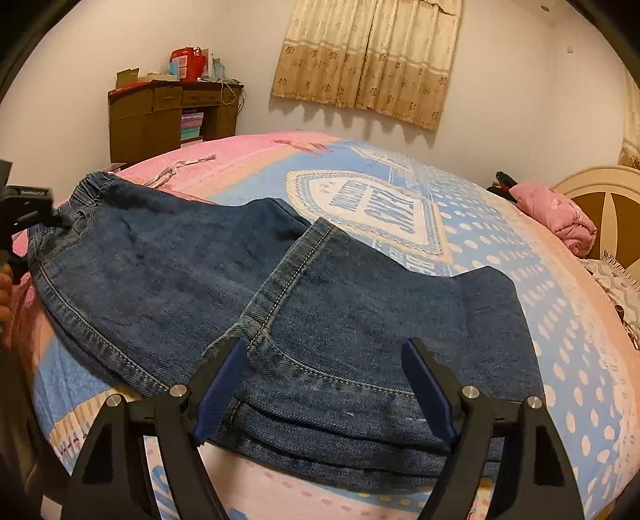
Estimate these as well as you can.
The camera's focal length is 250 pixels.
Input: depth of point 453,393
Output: Depth: 7 centimeters.
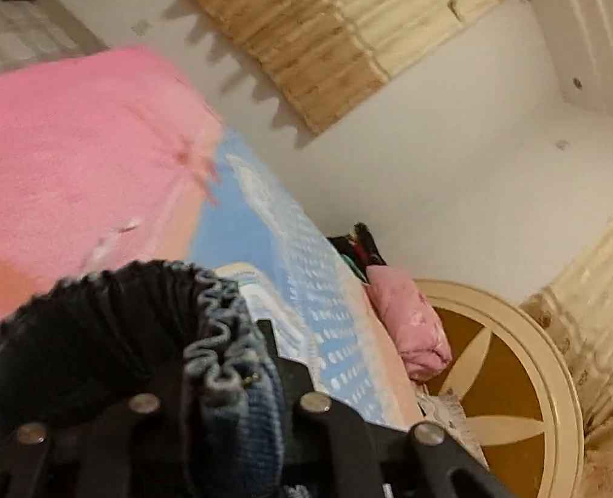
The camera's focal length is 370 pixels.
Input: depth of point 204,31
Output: Depth: 182 centimeters.
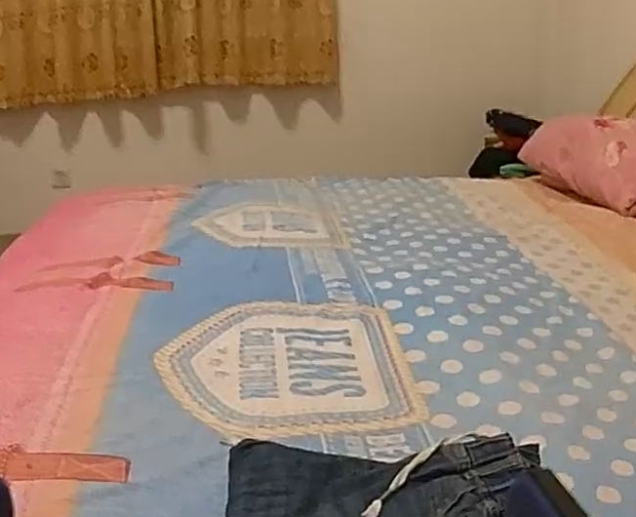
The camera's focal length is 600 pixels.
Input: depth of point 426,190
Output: Depth: 171 centimeters.
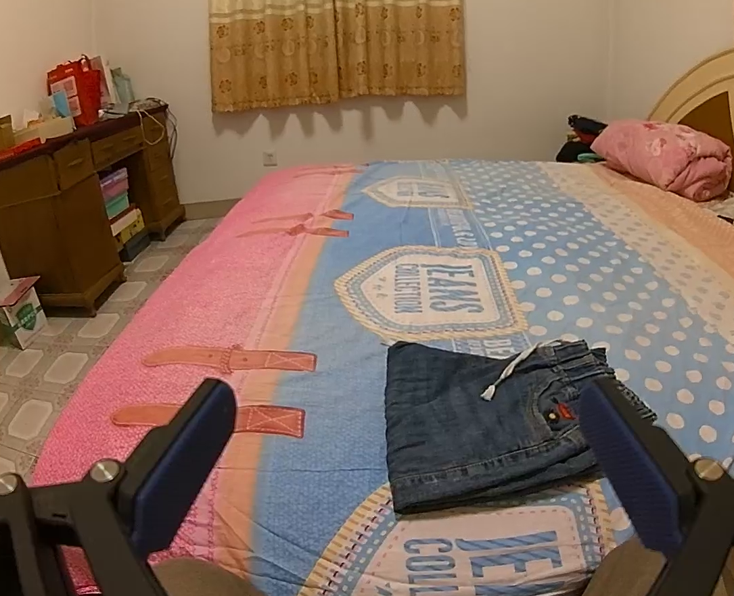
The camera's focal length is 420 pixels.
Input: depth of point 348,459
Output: Depth: 47 centimeters.
